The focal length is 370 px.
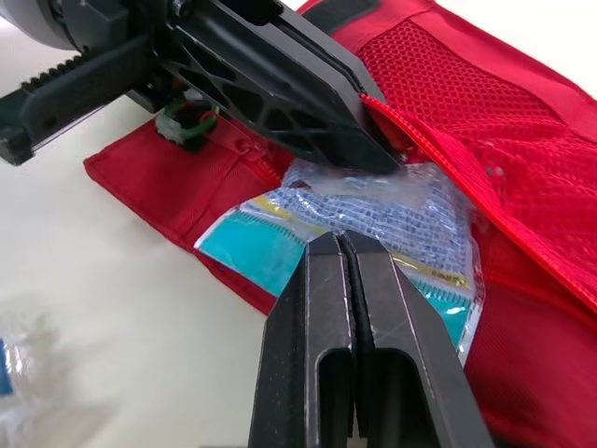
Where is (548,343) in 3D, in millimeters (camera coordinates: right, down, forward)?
(62, 30, 90)

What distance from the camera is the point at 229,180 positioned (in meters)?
0.12

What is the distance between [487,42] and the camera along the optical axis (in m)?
0.17

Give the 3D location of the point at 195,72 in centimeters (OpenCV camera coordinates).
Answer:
(-2.9, -4.2, 10.1)

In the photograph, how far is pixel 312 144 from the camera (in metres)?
0.10

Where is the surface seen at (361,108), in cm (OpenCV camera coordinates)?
(1.6, -3.1, 9.7)

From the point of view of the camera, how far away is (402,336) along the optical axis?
5.8 centimetres

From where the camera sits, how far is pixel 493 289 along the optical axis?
0.10 meters

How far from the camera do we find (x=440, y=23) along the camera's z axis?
0.544 feet

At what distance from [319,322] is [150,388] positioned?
6.0 cm

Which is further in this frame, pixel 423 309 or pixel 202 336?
pixel 202 336

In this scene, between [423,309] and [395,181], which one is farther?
[395,181]

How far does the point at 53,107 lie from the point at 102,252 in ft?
0.15

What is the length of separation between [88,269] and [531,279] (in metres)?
0.13

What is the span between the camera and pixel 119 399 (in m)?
0.09

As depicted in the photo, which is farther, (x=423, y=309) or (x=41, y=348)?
(x=41, y=348)

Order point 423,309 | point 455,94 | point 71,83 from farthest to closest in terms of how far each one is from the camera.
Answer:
1. point 455,94
2. point 71,83
3. point 423,309

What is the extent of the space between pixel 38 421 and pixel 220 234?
2.47 inches

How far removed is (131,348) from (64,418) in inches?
0.83

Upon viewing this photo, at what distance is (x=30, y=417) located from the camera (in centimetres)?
8.7

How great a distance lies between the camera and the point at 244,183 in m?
0.12

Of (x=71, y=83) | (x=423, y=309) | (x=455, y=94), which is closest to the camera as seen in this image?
(x=423, y=309)

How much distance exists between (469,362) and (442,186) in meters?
0.05
